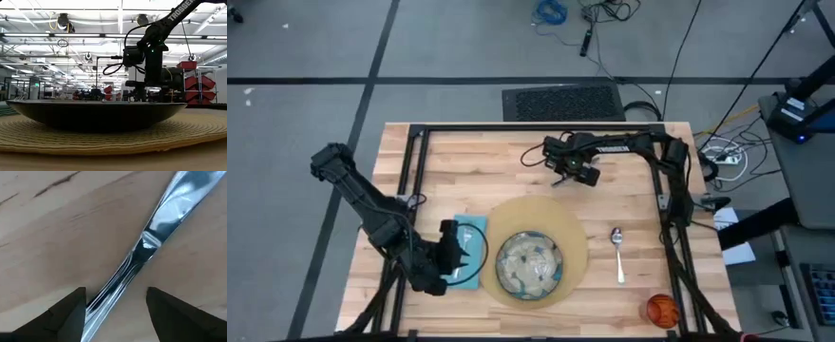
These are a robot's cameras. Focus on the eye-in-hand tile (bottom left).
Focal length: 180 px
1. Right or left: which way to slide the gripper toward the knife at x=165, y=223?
right
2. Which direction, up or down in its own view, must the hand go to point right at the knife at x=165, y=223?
up
